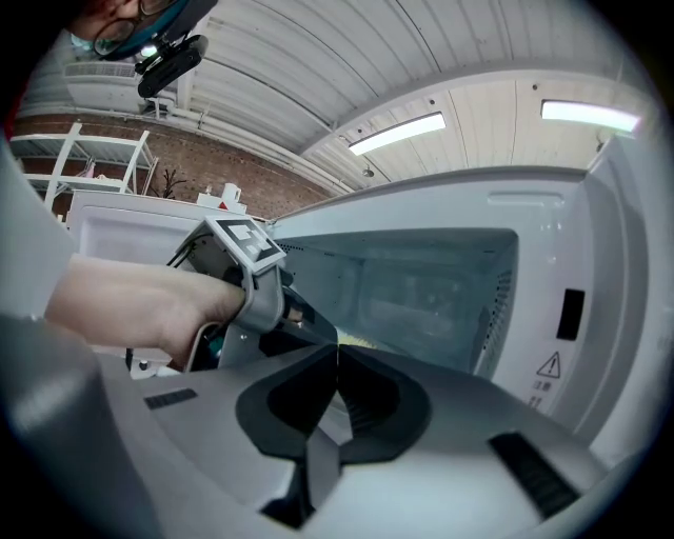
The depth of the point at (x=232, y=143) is 157 cm.
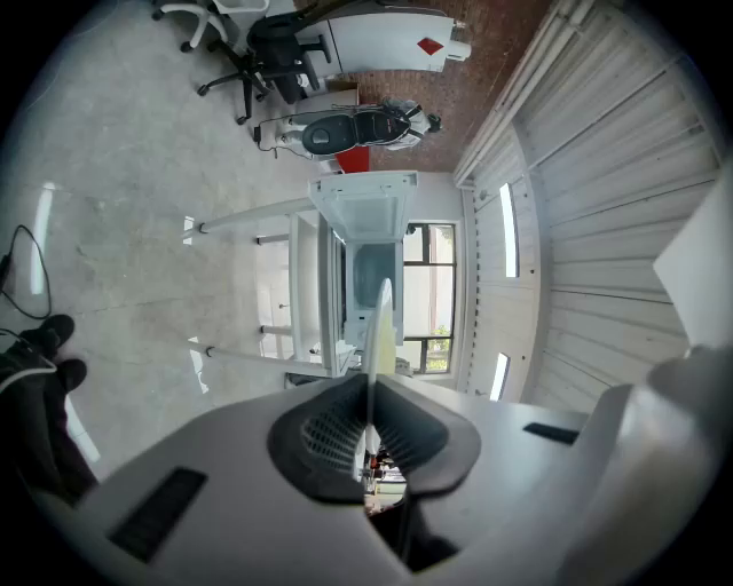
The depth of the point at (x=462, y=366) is 317 cm.
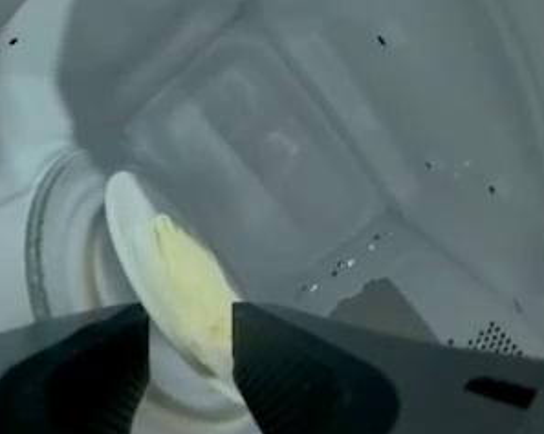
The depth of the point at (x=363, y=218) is 34 cm.
